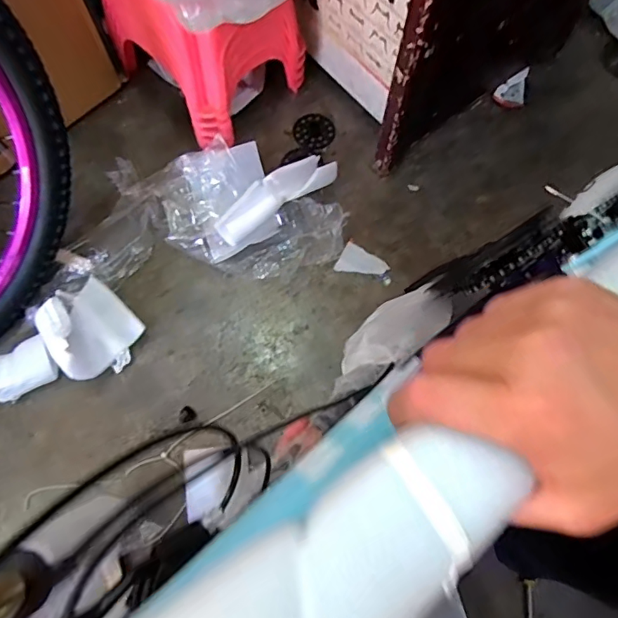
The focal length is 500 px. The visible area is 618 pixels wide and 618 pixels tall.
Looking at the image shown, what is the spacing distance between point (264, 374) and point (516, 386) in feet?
1.99

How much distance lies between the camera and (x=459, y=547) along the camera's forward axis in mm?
194

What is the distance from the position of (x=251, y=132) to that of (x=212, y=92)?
0.14 metres

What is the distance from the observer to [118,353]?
76.2cm

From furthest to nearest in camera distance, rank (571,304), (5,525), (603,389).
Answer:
(5,525) > (571,304) > (603,389)

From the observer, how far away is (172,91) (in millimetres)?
936

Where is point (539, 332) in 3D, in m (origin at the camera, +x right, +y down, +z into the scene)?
(0.094, 0.010, 0.207)

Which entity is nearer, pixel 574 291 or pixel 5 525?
pixel 574 291

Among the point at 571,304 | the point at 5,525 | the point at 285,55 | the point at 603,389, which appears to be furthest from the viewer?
the point at 285,55

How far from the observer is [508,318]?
228 mm

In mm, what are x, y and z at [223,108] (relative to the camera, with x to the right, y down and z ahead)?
(-138, -324, 816)

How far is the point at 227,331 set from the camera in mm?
798

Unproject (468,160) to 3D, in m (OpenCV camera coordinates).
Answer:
(0.287, -0.266, 0.907)

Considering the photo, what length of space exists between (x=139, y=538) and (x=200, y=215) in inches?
18.67

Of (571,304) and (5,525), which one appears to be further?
(5,525)

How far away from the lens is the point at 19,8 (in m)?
0.73

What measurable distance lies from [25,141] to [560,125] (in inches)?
34.38

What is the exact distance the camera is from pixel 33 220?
2.356ft

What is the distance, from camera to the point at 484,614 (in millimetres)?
671

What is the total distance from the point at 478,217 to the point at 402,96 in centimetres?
27.4

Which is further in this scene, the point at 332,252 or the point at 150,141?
the point at 150,141

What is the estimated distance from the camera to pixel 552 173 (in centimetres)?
90.5

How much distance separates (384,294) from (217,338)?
0.907ft
